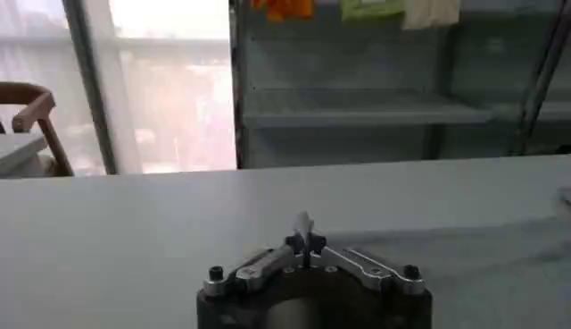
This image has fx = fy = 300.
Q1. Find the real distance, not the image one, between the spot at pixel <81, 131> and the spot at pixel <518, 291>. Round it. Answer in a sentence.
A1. That's roughly 181 cm.

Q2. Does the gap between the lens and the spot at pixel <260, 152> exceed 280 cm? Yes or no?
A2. No.

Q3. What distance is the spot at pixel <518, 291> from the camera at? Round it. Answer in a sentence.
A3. The camera is 24 cm from the spot at pixel <518, 291>.

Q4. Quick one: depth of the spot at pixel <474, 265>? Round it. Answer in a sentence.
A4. It's 26 cm away.

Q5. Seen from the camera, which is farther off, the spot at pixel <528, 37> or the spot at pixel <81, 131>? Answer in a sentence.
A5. That would be the spot at pixel <81, 131>.

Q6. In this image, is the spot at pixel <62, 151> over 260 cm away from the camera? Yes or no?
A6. No.

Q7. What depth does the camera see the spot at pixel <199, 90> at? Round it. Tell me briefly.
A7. 147 cm or so.

